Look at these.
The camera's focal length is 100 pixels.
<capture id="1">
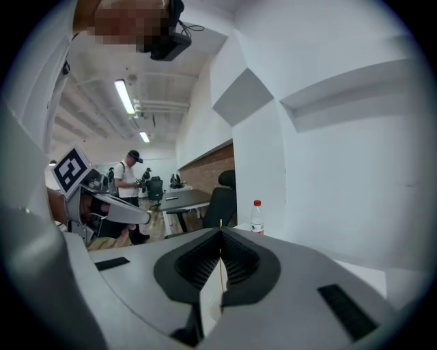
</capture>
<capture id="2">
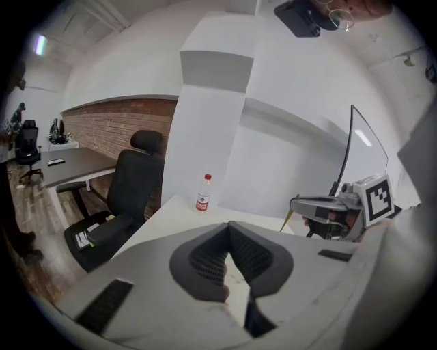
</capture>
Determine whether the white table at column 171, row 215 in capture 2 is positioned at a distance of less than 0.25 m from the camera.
No.

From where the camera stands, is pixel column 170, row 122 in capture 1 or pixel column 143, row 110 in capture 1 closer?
Pixel column 143, row 110 in capture 1.

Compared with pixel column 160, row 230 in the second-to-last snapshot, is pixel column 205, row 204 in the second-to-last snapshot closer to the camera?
Yes.

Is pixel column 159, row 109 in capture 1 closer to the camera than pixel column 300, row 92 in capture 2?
No.

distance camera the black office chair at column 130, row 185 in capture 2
0.63 m.

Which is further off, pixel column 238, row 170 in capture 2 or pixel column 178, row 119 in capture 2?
Pixel column 238, row 170 in capture 2.

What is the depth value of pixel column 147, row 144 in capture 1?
4.09 m.

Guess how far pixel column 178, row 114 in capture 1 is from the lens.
2.93 m.

